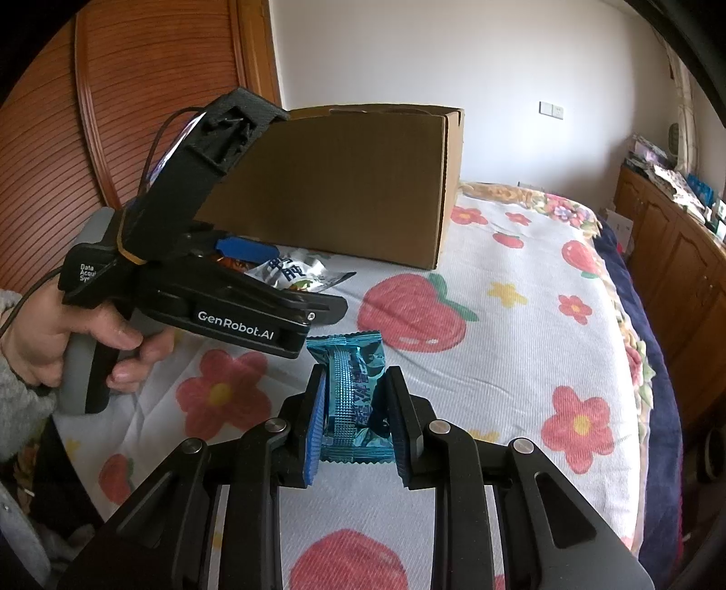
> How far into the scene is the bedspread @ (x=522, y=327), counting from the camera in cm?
The camera is 16.8 cm from the bedspread @ (x=522, y=327).
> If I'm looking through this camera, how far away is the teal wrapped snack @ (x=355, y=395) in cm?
It's 10.5 cm away.
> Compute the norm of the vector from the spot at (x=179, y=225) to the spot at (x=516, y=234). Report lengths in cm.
30.2 cm
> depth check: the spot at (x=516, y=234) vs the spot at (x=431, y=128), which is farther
The spot at (x=516, y=234) is farther.
